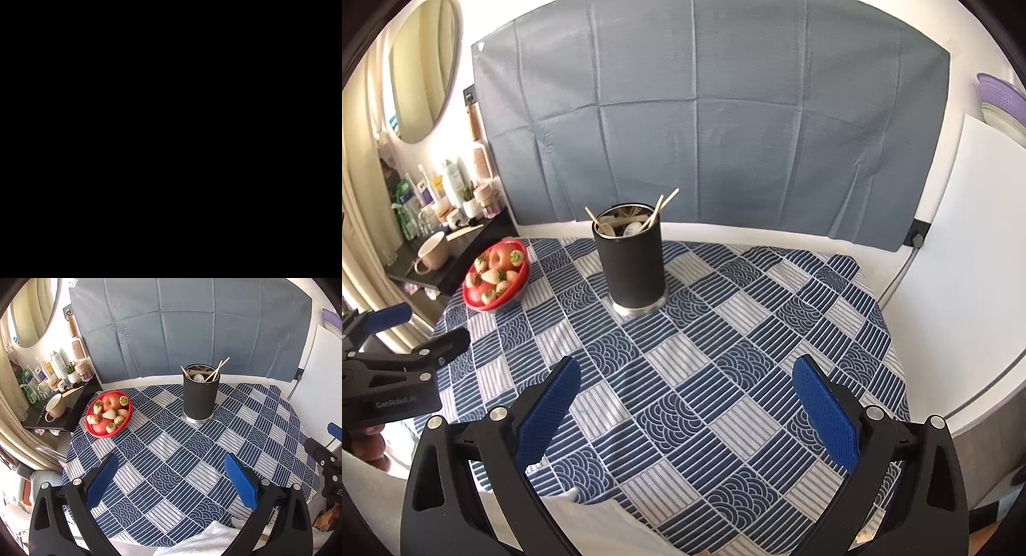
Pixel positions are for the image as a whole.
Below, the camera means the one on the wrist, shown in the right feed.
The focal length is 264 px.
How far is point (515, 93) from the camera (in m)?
0.410
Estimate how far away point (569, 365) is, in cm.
10.2
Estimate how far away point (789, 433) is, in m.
0.304
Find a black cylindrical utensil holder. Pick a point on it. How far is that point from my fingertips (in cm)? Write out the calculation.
Where the fingertips would meet: pixel (685, 357), depth: about 12.9 cm
Black cylindrical utensil holder: pixel (632, 265), depth: about 38.9 cm
Ahead = object depth - fingertip depth = 38.9 - 12.9 = 26.0 cm
Right of the fingertips: about -7.6 cm
Down from the fingertips: about -6.4 cm
Distance = sqrt(ahead^2 + right^2 + down^2) = sqrt(26.0^2 + (-7.6)^2 + (-6.4)^2) = 27.8 cm
